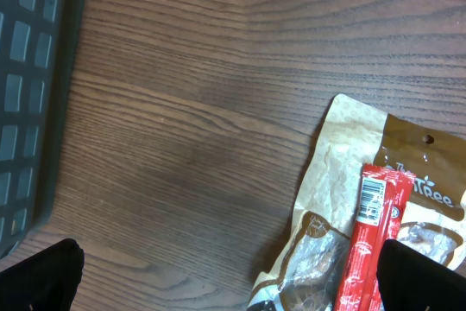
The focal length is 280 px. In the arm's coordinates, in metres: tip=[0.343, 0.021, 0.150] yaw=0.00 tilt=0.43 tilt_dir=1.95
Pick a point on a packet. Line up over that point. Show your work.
Packet: at (451, 215)
Spot straight below the gripper: (253, 184)
Gap right in the image ≈ 0.147 m
Gap up in the image ≈ -0.013 m
Image right, in the arm's axes = (cos(yaw), sin(yaw)) = (cos(0.00), sin(0.00)) = (1.000, 0.000)
Image up, in the arm's axes = (-sin(yaw), cos(yaw)) = (0.000, 1.000)
Move = gap right × image right + gap up × image up = 0.147 × (1.000, 0.000) + (-0.013) × (0.000, 1.000) = (0.147, -0.013) m
Goal = tip + move = (0.343, 0.021) + (0.147, -0.013) = (0.490, 0.008) m
Distance to move = √(0.147² + (-0.013)²) = 0.148 m
Lined up before moving (within 0.02 m)? 0.148 ≥ 0.02, so no
